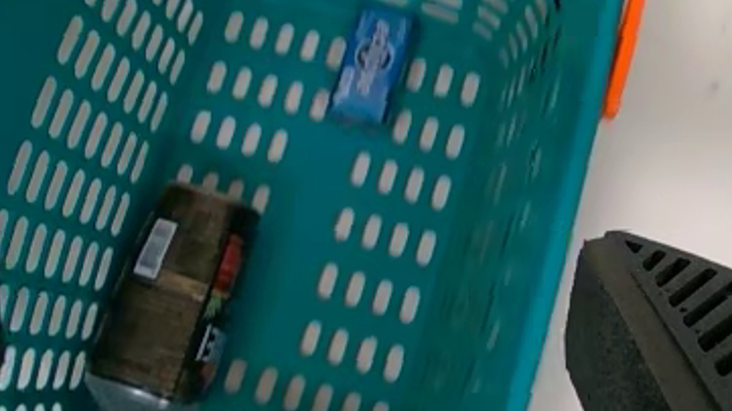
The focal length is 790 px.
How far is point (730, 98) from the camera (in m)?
0.369
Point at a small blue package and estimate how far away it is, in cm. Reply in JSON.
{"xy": [376, 51], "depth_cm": 50.1}
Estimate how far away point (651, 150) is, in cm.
36.6
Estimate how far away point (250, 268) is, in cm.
50.3
